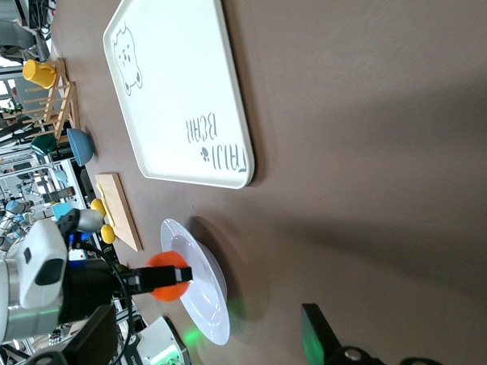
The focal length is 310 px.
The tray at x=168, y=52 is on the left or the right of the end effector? left
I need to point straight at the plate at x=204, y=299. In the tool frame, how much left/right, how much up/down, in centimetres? left: 3.1 / down: 16.6
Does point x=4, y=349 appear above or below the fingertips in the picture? below
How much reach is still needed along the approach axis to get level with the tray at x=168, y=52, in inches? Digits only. 10.1
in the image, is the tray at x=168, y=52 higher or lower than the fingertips higher
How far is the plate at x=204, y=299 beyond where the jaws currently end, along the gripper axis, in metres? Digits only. 0.367
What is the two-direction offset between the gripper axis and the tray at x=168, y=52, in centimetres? left: 6.5 / up: 21.2
